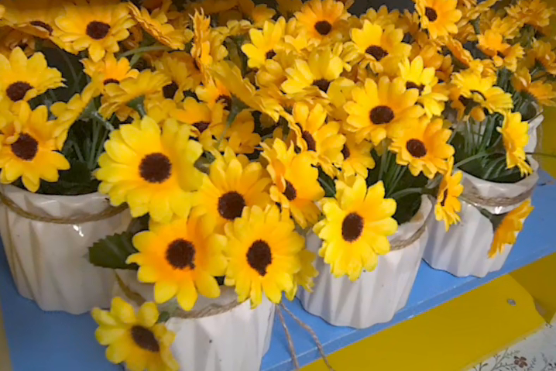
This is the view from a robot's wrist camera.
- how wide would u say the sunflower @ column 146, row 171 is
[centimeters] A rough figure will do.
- 4 cm
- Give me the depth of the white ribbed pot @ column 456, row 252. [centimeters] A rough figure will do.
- 38 cm
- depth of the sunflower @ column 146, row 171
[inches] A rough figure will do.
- 8 in
